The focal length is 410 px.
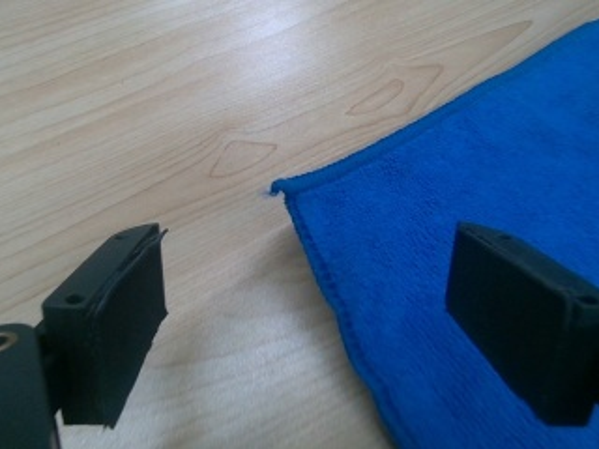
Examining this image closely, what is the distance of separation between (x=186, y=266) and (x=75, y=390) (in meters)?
0.076

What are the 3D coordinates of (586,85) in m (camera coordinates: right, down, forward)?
(0.135, -0.066, 0.204)

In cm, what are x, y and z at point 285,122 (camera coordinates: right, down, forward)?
(-0.6, -4.5, 17.8)

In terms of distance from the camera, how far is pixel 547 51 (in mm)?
217

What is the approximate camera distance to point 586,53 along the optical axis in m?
0.217

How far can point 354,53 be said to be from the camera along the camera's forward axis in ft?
0.677

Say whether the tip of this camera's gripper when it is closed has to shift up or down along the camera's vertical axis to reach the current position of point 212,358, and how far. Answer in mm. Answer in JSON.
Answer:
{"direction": "down", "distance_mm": 34}

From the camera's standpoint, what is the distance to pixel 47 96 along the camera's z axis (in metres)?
0.171

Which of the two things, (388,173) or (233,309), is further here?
(388,173)

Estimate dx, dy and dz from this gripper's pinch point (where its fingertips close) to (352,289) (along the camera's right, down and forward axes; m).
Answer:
(0.019, 0.014, 0.026)

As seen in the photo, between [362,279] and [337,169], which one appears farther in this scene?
[337,169]

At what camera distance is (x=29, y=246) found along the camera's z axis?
0.443 feet

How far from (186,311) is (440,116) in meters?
0.137

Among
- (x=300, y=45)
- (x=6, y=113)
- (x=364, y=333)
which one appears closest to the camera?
(x=364, y=333)

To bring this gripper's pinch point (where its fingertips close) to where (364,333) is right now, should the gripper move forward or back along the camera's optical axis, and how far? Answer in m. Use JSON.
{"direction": "forward", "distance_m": 0.019}

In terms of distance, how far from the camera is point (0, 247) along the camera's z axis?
0.133 meters

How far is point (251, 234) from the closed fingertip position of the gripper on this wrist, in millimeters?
38

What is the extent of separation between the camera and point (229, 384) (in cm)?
12.1

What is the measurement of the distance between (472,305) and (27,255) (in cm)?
13.9

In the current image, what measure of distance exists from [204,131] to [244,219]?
0.047m

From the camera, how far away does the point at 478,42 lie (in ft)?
0.727

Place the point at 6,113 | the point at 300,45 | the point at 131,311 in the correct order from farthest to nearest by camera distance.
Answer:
the point at 300,45 > the point at 6,113 > the point at 131,311

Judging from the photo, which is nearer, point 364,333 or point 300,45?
point 364,333

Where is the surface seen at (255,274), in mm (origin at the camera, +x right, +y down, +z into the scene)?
(-16, 17, 140)

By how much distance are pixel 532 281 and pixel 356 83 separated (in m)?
0.143

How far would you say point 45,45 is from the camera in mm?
187
